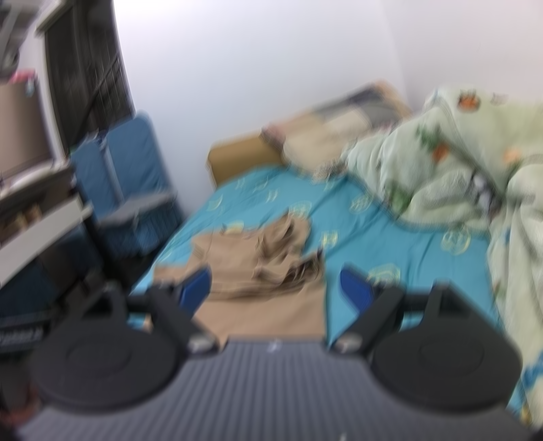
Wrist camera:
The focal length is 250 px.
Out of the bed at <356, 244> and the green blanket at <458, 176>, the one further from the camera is the bed.
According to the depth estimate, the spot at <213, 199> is 38 in from the camera.
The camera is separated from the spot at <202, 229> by 29 in.
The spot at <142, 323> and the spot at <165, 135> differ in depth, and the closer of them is the spot at <142, 323>.
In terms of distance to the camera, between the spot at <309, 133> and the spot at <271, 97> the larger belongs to the spot at <271, 97>.
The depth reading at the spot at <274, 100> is 48 in.
